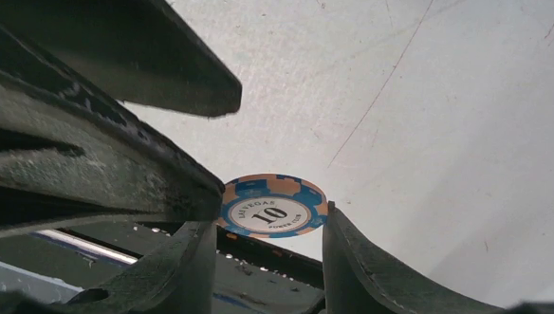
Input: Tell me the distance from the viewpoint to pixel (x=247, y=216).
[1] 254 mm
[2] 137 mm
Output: 2
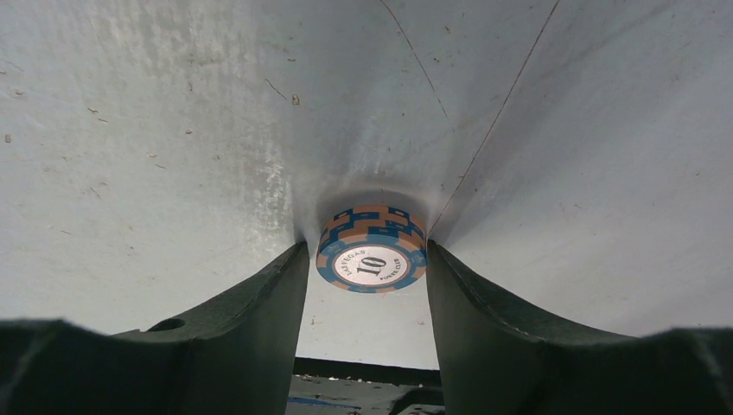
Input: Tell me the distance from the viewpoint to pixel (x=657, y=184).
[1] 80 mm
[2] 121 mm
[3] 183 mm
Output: 2
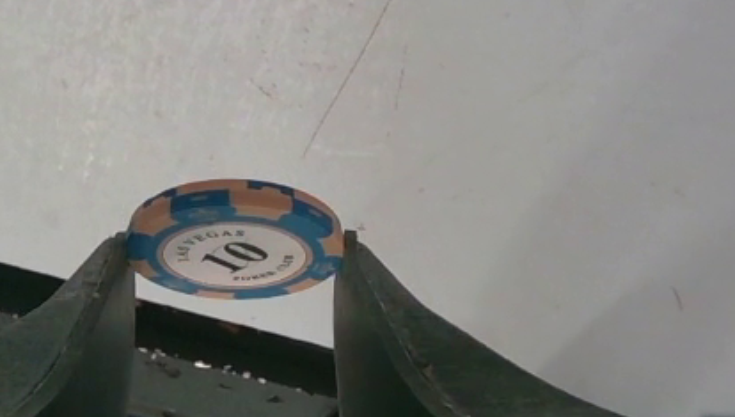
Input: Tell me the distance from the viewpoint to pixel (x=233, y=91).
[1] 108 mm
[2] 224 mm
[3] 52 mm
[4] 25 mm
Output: 2
